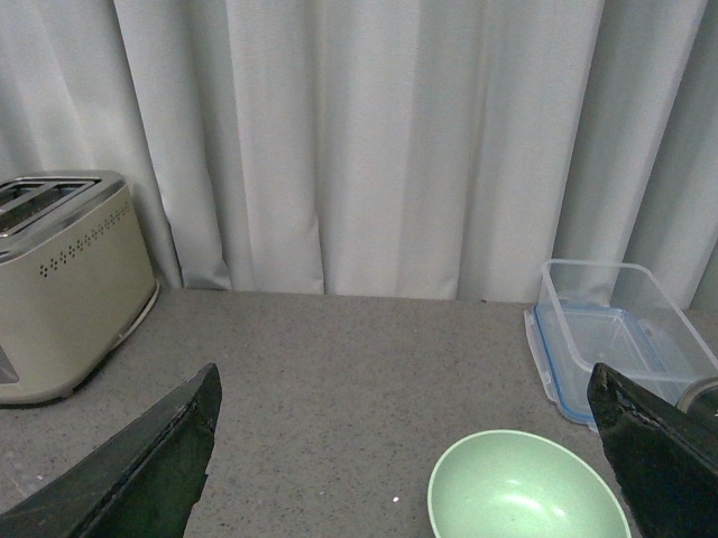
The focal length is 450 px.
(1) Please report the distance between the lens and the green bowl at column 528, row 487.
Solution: Around 36.6 cm
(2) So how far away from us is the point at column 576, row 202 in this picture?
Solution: Around 58.7 cm
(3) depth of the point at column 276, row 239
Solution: Around 60.0 cm
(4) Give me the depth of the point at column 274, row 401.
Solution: Around 47.3 cm
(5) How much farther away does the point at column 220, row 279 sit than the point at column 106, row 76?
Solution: Around 13.5 cm
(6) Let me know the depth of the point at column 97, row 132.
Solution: Around 55.3 cm
